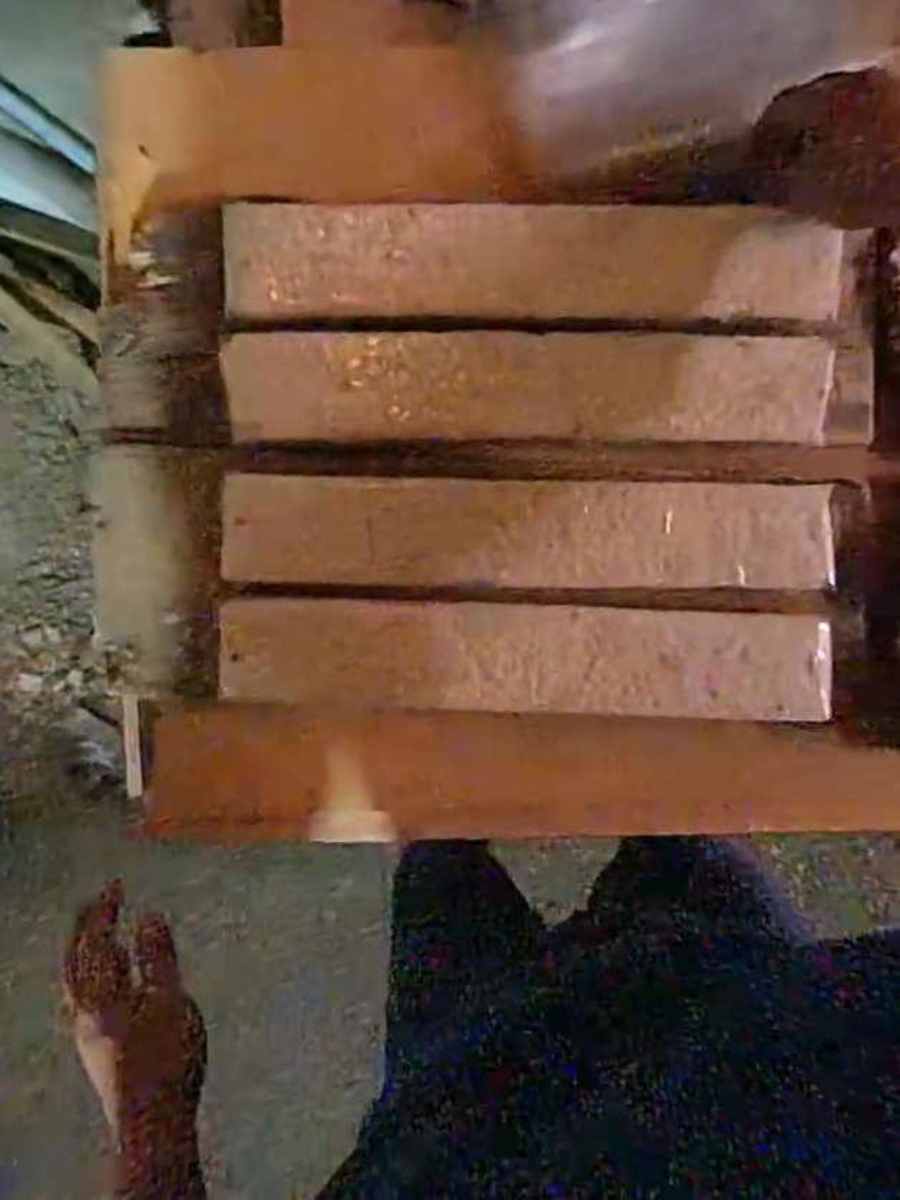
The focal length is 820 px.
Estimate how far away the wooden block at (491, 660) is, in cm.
52.3
